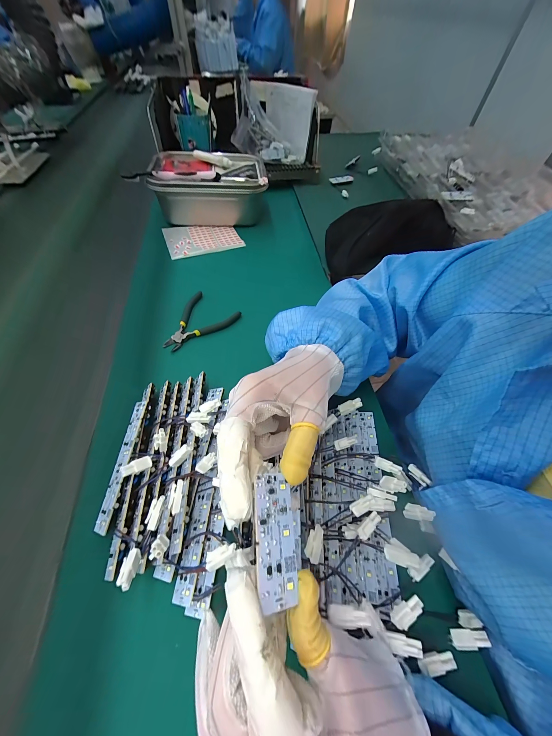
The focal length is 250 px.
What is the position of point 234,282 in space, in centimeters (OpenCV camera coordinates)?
(-9.4, -19.3, 57.1)

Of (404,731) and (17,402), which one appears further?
(17,402)

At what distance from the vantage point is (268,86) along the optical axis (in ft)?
2.292

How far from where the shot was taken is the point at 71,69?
1645mm

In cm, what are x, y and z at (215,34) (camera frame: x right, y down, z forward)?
(-34.9, -190.4, 144.9)

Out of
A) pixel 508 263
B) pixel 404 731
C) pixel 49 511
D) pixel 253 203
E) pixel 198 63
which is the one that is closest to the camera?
pixel 404 731

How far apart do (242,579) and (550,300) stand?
0.812 feet

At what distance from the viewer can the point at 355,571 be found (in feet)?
0.774

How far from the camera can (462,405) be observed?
0.745 feet

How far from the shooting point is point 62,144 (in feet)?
2.984

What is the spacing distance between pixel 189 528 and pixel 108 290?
40.2 centimetres

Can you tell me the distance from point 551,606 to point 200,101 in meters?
1.087

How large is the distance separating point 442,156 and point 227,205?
2.174 feet

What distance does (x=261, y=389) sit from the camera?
0.178 meters

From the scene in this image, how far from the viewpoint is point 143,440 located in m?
0.286

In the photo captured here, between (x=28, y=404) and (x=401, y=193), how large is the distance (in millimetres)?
958

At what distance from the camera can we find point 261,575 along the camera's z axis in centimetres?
13.0

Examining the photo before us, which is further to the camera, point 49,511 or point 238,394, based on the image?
point 49,511

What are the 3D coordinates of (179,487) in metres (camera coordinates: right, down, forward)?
(-0.085, 0.106, 0.224)

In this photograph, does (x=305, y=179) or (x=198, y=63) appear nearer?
(x=305, y=179)

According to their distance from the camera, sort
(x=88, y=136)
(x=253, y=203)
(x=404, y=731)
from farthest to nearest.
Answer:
(x=88, y=136) > (x=253, y=203) > (x=404, y=731)

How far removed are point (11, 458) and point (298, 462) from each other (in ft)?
1.718

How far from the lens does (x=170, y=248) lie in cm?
52.0
